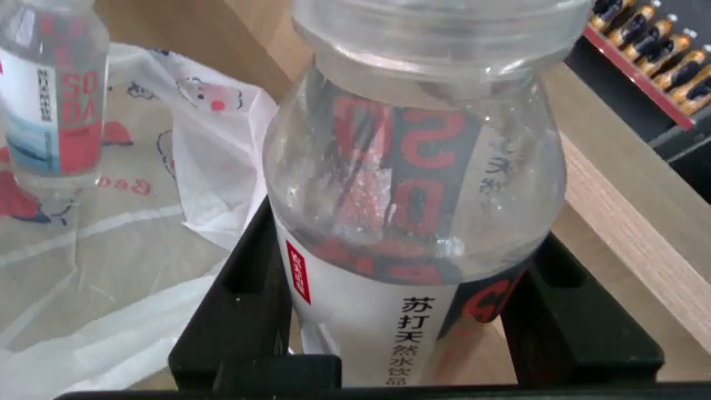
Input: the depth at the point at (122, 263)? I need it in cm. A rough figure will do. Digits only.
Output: 26
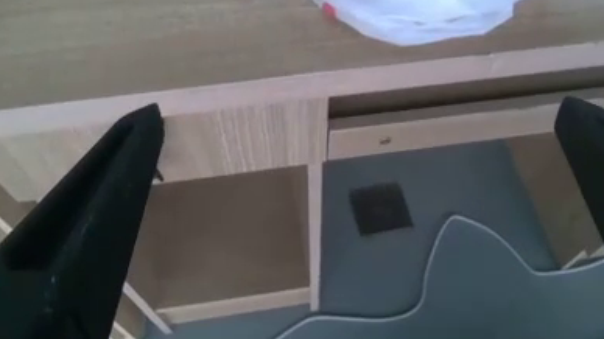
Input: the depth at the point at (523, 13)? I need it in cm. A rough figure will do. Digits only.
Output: 40
